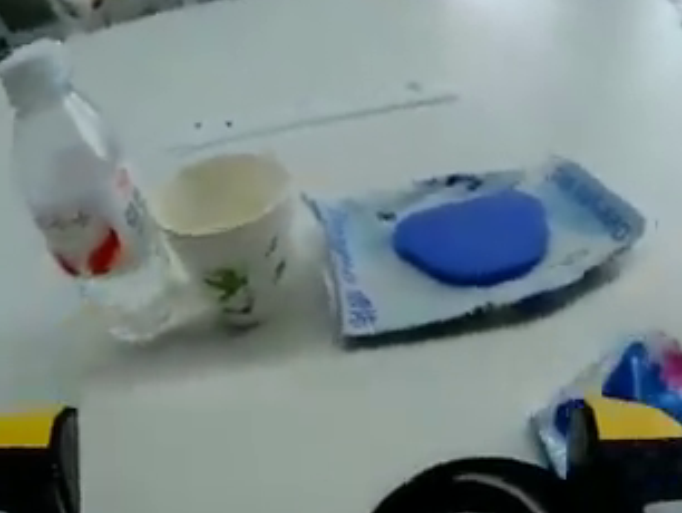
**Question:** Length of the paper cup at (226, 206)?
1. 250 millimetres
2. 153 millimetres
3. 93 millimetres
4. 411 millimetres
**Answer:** 3

